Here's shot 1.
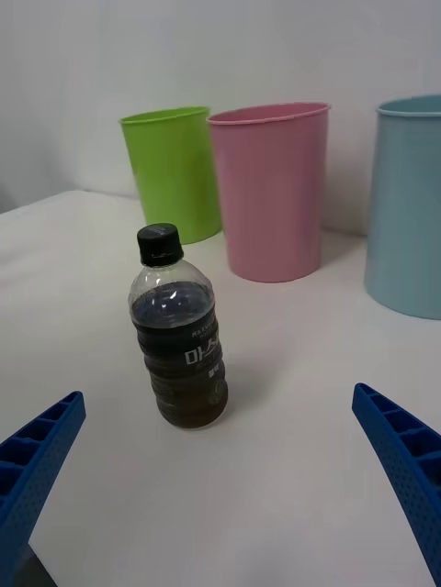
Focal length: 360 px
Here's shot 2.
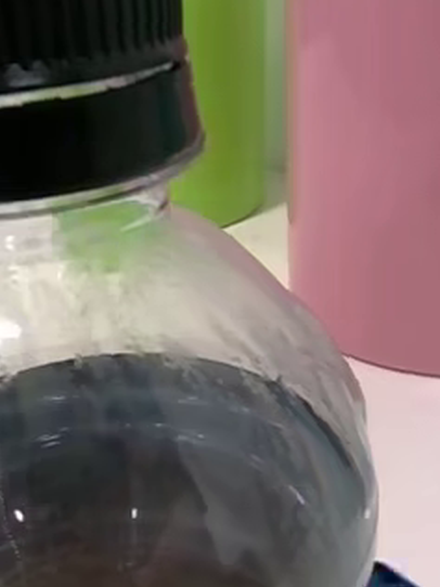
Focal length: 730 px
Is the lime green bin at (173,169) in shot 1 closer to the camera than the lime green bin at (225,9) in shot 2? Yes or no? No
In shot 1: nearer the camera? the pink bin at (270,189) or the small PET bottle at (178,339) The small PET bottle
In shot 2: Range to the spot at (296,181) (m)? Approximately 0.340 m
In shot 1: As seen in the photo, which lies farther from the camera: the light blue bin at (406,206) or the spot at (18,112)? The spot at (18,112)
